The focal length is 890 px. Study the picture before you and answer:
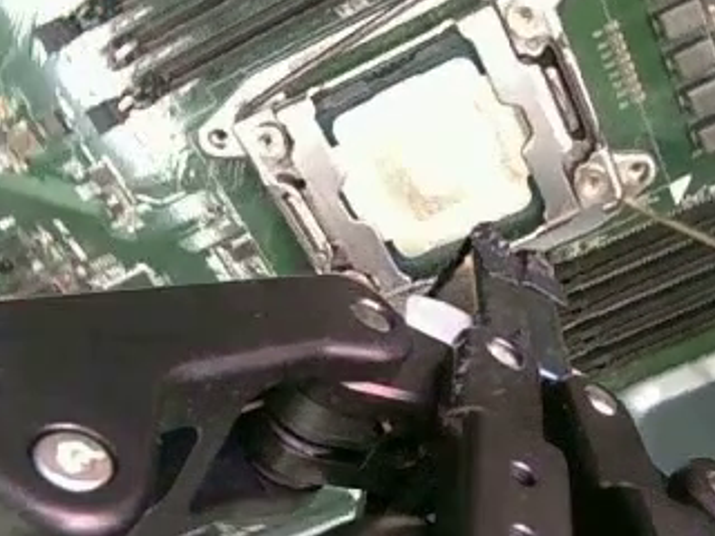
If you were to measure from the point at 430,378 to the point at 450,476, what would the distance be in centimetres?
3.1

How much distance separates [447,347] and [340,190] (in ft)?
0.366

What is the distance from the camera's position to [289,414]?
10.7 centimetres

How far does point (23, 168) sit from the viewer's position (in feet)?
0.785

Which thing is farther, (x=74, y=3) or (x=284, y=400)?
(x=74, y=3)

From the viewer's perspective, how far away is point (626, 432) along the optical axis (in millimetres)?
120

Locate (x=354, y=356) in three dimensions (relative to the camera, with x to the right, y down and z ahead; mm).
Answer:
(0, 10, 105)

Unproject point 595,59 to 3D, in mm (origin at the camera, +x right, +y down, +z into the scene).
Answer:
(59, -52, 220)

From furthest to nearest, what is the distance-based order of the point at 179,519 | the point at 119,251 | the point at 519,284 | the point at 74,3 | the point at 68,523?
1. the point at 119,251
2. the point at 74,3
3. the point at 519,284
4. the point at 179,519
5. the point at 68,523

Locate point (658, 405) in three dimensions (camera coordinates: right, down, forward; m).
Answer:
(0.089, 0.040, 0.253)

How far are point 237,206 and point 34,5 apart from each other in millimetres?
67

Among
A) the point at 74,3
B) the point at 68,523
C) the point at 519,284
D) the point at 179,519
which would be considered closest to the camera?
the point at 68,523

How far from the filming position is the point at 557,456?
9.6 cm

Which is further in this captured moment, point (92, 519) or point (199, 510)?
point (199, 510)

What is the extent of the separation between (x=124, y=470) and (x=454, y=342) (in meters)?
0.061

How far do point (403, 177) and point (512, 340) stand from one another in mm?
104

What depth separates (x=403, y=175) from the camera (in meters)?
0.227

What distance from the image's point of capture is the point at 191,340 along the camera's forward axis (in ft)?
0.300

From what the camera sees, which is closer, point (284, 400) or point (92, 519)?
point (92, 519)

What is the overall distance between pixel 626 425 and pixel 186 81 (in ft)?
0.484

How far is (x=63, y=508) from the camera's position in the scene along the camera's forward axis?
6.6cm

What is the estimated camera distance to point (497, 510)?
0.082m

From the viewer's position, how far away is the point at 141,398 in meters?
0.080
